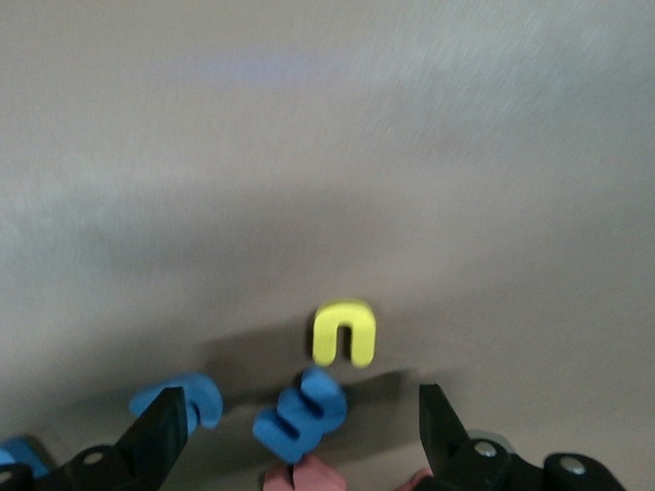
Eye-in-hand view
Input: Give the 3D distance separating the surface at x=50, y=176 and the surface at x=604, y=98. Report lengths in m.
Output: 0.199 meters.
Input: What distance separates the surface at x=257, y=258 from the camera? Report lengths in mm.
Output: 149 millimeters.
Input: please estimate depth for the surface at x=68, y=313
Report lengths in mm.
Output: 155 millimeters.
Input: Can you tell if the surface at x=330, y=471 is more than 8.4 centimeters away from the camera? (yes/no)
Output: Yes.
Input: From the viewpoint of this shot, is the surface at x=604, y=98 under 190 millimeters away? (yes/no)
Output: Yes.
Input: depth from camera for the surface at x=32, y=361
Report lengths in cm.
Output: 15.9 centimeters.
